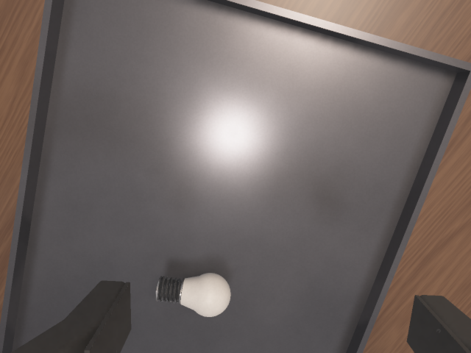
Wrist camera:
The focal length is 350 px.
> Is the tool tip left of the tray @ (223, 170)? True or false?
False.
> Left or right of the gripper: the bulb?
Left.
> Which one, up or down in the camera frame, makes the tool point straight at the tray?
Up.
